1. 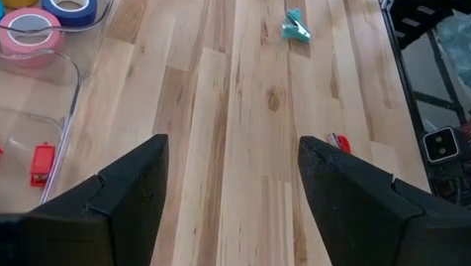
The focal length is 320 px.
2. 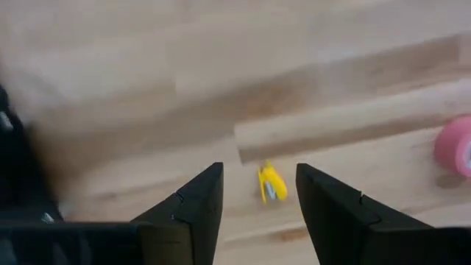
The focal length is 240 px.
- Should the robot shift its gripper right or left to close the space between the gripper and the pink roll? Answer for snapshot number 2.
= right
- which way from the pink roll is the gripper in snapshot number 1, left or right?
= right
